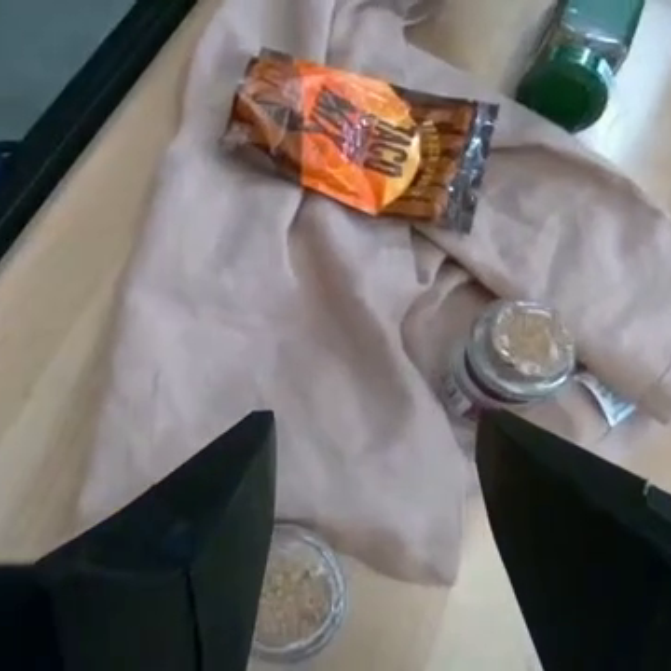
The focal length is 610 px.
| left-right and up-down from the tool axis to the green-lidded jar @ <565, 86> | 0.112 m to the right, 0.067 m up |
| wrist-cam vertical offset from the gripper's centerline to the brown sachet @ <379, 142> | 0.040 m up |
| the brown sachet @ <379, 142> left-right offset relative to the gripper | 0.019 m to the right |
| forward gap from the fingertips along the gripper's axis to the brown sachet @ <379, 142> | 0.210 m |
